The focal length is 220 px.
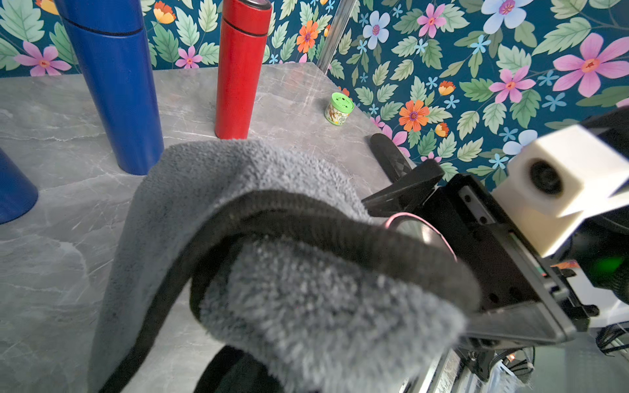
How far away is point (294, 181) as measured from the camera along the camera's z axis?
66 millimetres

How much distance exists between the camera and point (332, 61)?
2.603ft

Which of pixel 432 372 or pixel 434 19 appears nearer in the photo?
pixel 432 372

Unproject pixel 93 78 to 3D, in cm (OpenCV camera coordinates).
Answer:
(-21.3, -11.4, 22.2)

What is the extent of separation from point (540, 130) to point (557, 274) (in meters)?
0.562

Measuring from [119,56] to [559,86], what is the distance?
76.0cm

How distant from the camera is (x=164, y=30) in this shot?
0.463 m

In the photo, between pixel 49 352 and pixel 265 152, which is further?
pixel 49 352

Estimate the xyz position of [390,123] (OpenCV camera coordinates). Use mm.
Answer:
(285, -232, 728)

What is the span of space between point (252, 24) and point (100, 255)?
333 mm

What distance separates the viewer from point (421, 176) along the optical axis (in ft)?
0.571

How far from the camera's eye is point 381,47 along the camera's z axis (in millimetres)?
669

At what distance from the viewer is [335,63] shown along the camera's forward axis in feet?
2.586

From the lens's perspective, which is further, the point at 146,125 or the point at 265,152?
the point at 146,125

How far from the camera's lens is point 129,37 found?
21.2 cm

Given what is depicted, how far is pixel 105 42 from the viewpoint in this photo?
8.00 inches

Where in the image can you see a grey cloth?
[307, 307]

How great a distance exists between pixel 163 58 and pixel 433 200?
60.9cm
